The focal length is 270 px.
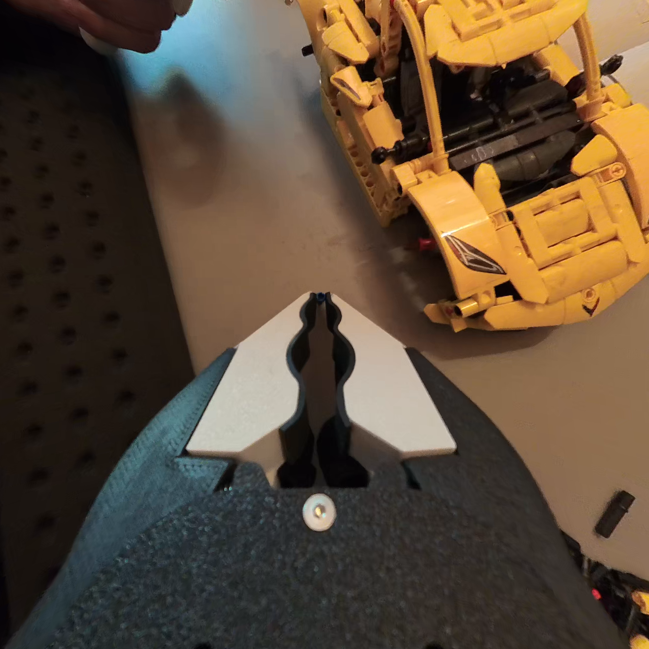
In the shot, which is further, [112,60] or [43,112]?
[112,60]

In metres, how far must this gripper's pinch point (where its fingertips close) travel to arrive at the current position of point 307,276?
0.022

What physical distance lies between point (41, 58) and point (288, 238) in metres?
0.209

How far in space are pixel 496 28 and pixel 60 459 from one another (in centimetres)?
27.3

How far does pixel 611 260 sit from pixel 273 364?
0.508ft

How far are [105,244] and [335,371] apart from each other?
0.149 meters

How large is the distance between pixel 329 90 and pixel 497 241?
0.140 m

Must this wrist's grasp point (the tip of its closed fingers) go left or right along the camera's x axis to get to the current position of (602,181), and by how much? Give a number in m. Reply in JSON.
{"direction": "right", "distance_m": 0.128}

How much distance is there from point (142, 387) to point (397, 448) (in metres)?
0.131

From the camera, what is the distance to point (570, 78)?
140 mm

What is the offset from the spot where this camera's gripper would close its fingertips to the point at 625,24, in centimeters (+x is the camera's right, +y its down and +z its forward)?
(18.8, -17.2, 1.7)

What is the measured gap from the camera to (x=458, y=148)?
5.15 inches

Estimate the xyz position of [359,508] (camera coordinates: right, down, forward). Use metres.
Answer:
(0.006, 0.034, 0.050)

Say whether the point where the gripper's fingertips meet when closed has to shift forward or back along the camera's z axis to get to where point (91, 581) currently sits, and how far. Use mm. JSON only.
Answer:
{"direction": "back", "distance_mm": 108}

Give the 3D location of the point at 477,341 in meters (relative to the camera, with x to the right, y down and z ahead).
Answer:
(0.086, 0.009, 0.154)

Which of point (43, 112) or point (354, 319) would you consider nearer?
point (354, 319)

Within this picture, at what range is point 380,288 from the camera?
163mm

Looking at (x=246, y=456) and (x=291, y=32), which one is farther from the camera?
(x=291, y=32)

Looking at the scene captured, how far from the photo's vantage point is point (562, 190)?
4.84 inches

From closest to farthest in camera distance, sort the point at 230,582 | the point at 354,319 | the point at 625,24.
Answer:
the point at 230,582
the point at 354,319
the point at 625,24

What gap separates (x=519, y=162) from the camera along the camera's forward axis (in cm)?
12.8

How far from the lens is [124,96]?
19.7 centimetres

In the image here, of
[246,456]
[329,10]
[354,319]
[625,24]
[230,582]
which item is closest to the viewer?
[230,582]

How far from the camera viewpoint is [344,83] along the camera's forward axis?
5.35 inches

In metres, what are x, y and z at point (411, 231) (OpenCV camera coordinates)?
(0.054, -0.058, 0.169)

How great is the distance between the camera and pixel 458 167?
0.128 metres

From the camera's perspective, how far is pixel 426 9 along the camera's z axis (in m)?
0.117
